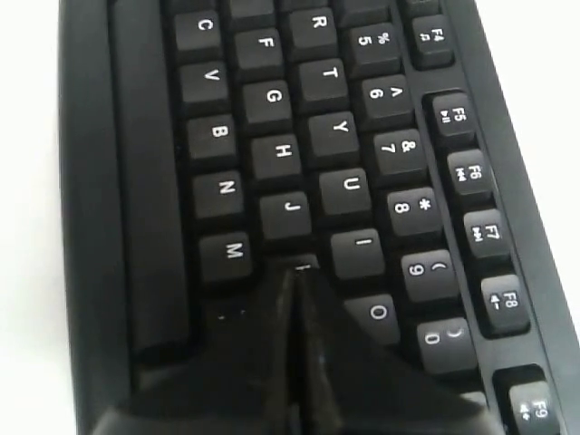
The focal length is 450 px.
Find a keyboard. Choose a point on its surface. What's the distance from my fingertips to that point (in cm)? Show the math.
Where the fingertips would meet: at (295, 325), depth ≈ 12.0 cm
Keyboard: at (333, 136), depth ≈ 14.0 cm
Ahead = object depth − fingertip depth = 14.0 − 12.0 = 2.0 cm
Right of the fingertips ≈ 1.2 cm
Down from the fingertips ≈ -5.4 cm
Straight-line distance = √(ahead² + right² + down²) = √(2.0² + 1.2² + (-5.4)²) = 5.9 cm
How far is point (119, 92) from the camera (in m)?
0.14
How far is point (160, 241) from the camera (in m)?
0.13
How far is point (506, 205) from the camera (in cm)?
13.6
